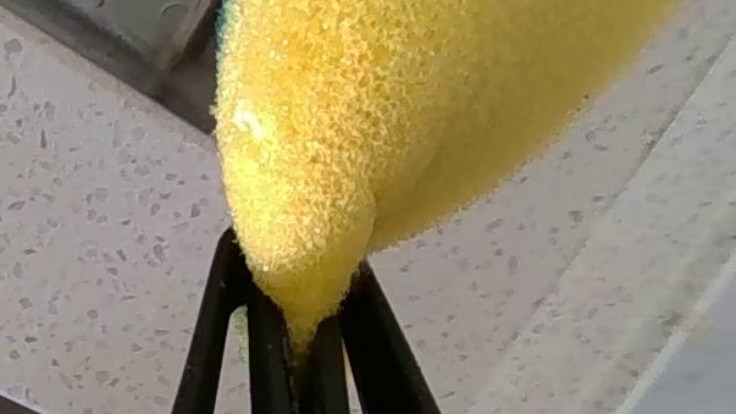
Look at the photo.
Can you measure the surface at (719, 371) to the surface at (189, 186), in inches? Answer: 6.6 in.
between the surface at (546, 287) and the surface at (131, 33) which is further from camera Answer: The surface at (131, 33).
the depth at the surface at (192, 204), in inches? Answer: 9.5 in.
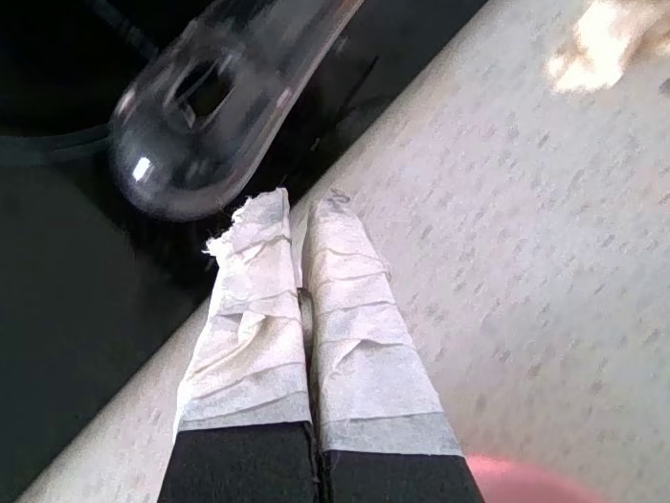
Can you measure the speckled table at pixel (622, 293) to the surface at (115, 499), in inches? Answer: 8.4 in.
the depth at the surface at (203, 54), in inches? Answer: 5.5 in.
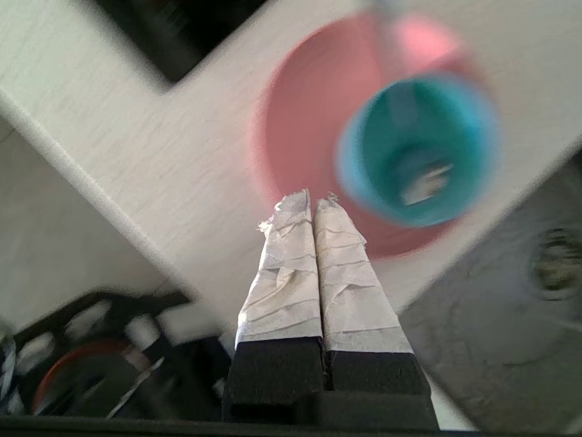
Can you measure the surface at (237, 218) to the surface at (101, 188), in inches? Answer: 4.5 in.
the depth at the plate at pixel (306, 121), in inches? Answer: 13.2 in.
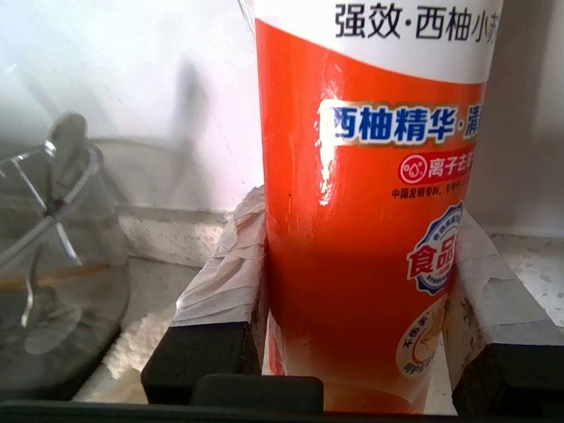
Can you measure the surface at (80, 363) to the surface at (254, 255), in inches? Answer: 7.0 in.
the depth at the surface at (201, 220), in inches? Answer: 9.4 in.
